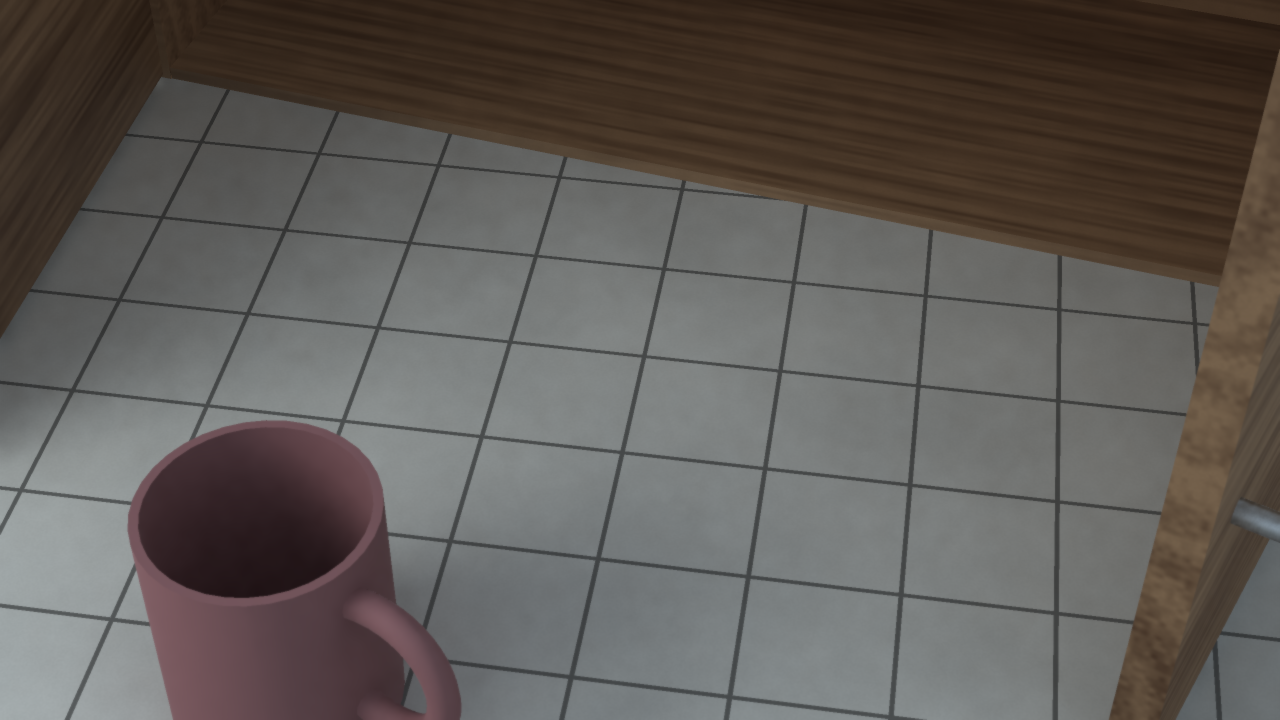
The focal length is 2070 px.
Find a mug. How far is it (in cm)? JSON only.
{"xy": [267, 542], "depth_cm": 65.4}
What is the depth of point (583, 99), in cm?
87.4
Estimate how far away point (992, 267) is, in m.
0.803
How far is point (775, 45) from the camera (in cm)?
90.4
